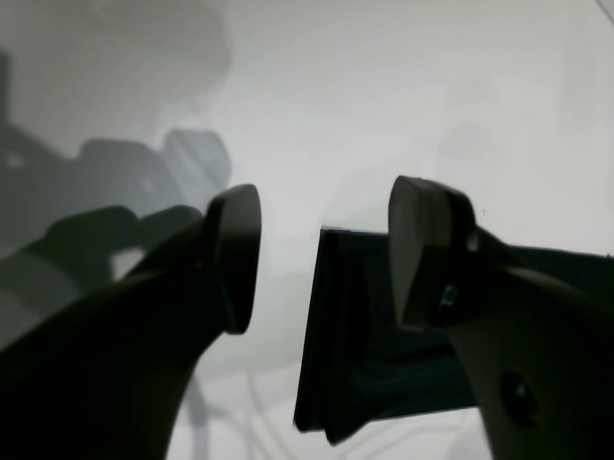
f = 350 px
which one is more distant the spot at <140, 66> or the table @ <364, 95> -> the table @ <364, 95>
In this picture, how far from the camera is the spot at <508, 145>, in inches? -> ~16.1 in
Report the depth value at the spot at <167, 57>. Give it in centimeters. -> ~20.6 cm
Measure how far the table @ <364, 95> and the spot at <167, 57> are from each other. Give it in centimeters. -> ~15.2 cm
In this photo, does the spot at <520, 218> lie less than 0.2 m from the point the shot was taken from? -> no
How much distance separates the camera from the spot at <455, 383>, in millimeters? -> ~325 mm
